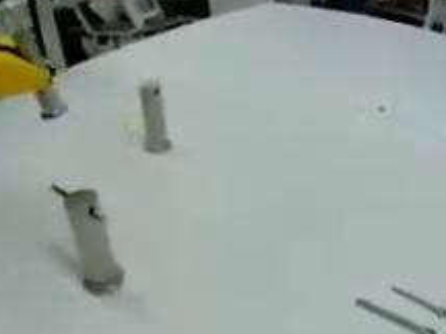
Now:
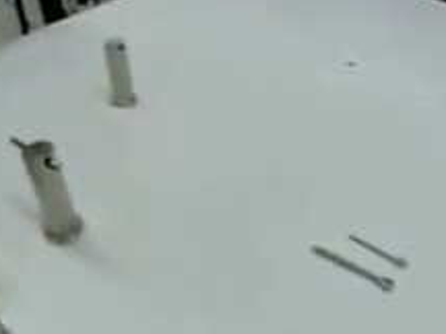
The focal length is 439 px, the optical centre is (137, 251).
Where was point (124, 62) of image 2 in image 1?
[159, 107]
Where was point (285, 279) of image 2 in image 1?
[326, 329]
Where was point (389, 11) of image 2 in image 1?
[407, 50]
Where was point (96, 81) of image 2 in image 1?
[130, 126]
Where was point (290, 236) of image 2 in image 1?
[329, 285]
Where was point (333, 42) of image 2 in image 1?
[359, 84]
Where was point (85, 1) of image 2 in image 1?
[106, 40]
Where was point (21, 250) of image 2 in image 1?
[60, 299]
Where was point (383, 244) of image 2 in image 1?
[425, 294]
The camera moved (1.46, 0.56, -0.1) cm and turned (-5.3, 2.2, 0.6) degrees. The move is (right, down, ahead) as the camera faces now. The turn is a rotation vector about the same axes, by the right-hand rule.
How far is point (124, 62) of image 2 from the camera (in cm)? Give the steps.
Match in image 1: (159, 107)
Lens distortion: too large to triangulate
Estimated depth ≈ 36.8 cm
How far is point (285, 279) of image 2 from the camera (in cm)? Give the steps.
Match in image 1: (326, 329)
Lens distortion: too large to triangulate
Estimated depth ≈ 23.2 cm
